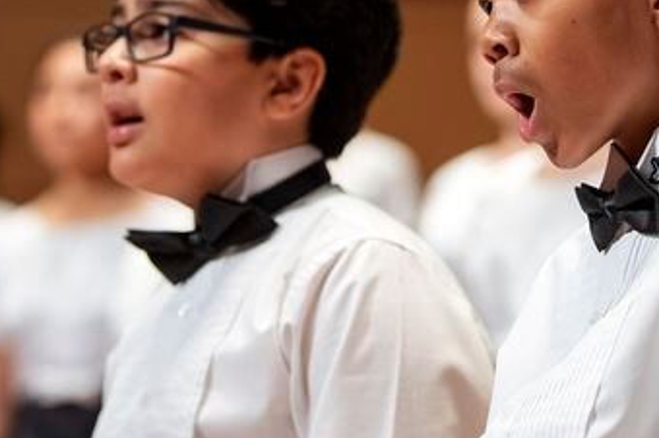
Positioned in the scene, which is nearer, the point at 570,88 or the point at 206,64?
the point at 570,88

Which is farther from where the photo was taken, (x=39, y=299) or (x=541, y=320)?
(x=39, y=299)

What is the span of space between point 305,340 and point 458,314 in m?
0.17

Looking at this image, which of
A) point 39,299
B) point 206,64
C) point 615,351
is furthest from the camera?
point 39,299

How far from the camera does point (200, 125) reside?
4485 mm

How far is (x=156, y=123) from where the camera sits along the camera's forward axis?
447 centimetres

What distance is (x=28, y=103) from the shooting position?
1445 centimetres

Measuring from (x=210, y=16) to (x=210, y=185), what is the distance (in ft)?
0.64

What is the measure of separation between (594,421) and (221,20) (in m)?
1.30

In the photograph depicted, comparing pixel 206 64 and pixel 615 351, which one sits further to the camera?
pixel 206 64

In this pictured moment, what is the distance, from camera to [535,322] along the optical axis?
12.2 feet

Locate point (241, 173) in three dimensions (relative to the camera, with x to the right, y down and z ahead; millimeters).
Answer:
(-102, -52, 4540)

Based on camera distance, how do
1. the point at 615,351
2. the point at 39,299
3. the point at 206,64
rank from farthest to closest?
the point at 39,299 > the point at 206,64 > the point at 615,351

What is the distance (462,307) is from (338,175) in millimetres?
5398

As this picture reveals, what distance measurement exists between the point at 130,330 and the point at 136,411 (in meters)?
0.25

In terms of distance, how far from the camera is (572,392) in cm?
340

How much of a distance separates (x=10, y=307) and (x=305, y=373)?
4287mm

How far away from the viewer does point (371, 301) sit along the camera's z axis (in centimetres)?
408

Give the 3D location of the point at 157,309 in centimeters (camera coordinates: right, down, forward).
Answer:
(-20, 10, 452)

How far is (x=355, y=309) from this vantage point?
13.3ft

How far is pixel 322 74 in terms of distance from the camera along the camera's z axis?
15.1 feet

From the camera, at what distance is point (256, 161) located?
4.52 metres

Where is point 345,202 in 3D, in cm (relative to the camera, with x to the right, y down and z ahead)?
(2, -2, 443)
